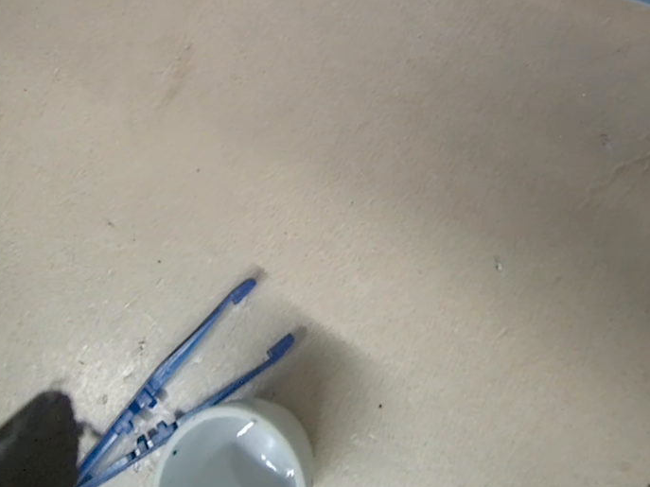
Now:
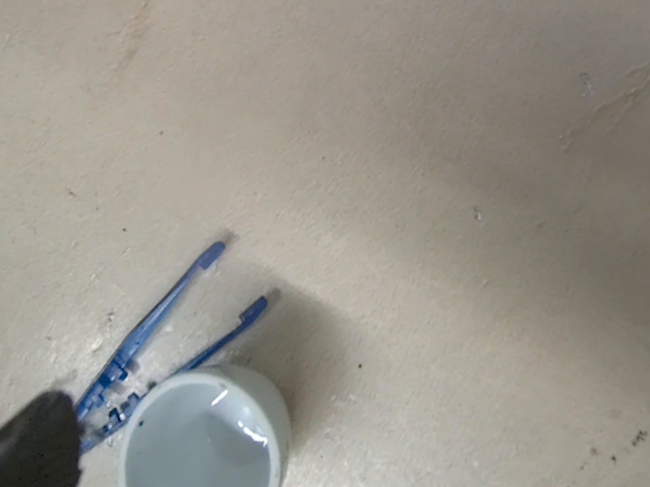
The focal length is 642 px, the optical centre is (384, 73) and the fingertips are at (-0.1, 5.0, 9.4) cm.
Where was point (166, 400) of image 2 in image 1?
[198, 431]
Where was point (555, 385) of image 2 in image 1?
[568, 435]
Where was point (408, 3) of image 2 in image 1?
[438, 59]
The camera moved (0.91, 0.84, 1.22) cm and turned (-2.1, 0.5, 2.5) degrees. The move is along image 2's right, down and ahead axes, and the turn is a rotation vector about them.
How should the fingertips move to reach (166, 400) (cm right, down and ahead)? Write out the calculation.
In image 1: (198, 431)
Lens distortion: small
Without the rotation = (198, 431) rotated by (2.1, -0.5, -2.5) degrees = (211, 409)
Disparity in x = 211 - 166 = 45 px
Pixels from centre = 211 - 384 = -173 px
Depth = (focal length · move right - pixels from centre · move ahead) / disparity = (642 · 0.91 - (-173) · 1.22) / 45 = (584.22 - (-211.06)) / 45 = 795.28 / 45 = 17.7 cm
Right of the camera ≈ -6.0 cm
Down from the camera ≈ 8.5 cm
Offset = (right, down, depth) - fingertips = (-6.0, 8.5, 17.7) - (-0.1, 5.0, 9.4) = (-5.9, 3.5, 8.3) cm
Is that point where the fingertips would close? no
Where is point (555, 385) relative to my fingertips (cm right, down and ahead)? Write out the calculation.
In image 1: (568, 435)
Lens distortion: small
Without the rotation = (568, 435) rotated by (2.1, -0.5, -2.5) degrees = (573, 396)
Disparity in x = 573 - 555 = 18 px
Pixels from centre = 573 - 384 = 189 px
Depth = (focal length · move right - pixels from centre · move ahead) / disparity = (642 · 0.91 - 189 · 1.22) / 18 = (584.22 - 230.58) / 18 = 353.64 / 18 = 19.6 cm
Right of the camera ≈ 5.2 cm
Down from the camera ≈ 9.0 cm
Offset = (right, down, depth) - fingertips = (5.2, 9.0, 19.6) - (-0.1, 5.0, 9.4) = (5.3, 4.0, 10.2) cm
Is that point where the fingertips would close? no
